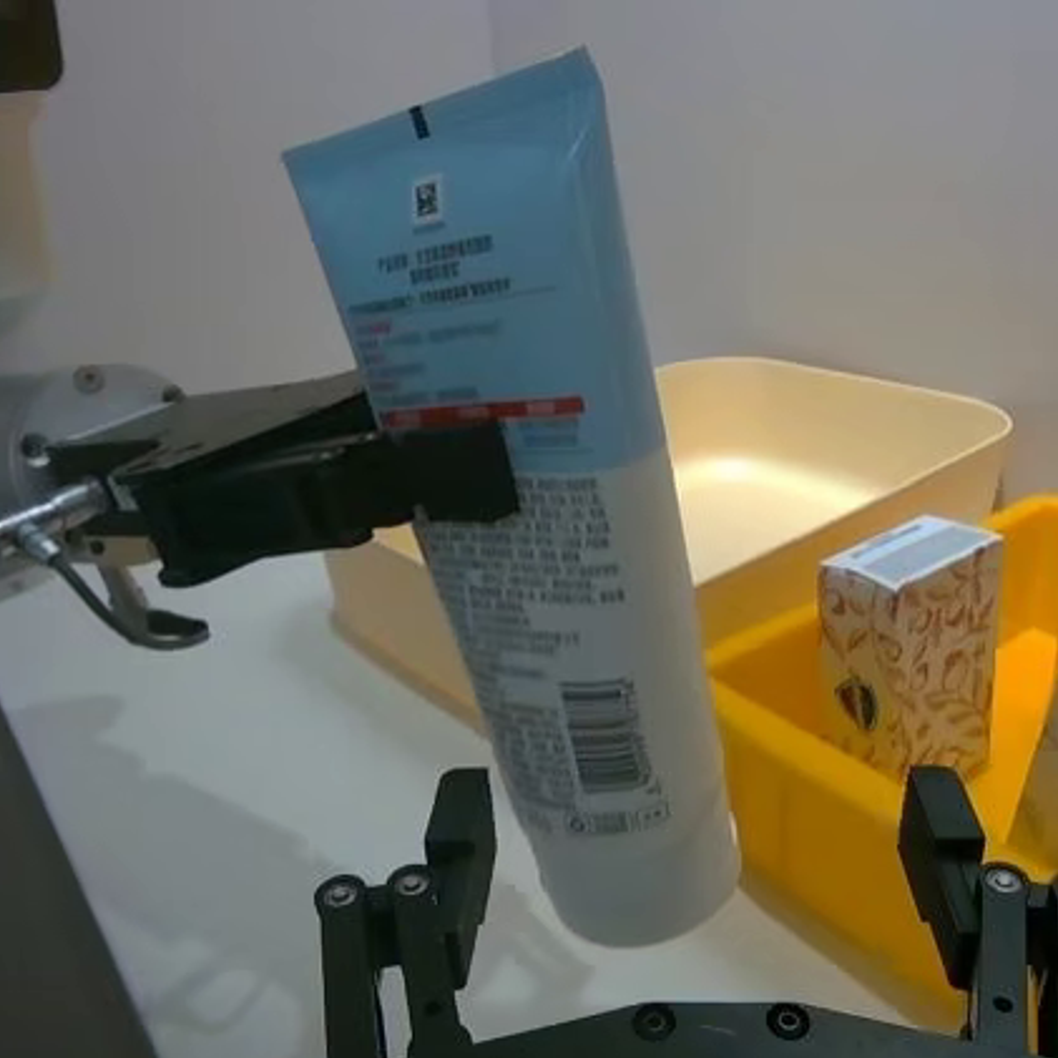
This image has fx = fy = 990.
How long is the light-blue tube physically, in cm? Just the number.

17.1

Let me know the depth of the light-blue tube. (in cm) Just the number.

16.5

